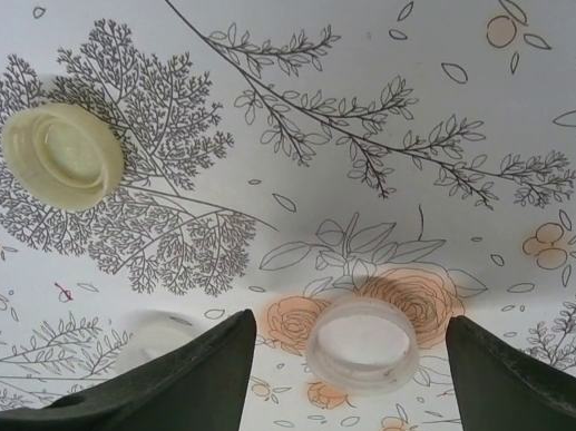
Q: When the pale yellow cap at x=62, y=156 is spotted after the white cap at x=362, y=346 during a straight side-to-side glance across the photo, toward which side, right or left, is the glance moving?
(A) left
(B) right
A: (A) left
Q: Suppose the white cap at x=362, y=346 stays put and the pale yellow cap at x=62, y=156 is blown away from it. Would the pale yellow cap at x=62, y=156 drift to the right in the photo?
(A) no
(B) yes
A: (A) no
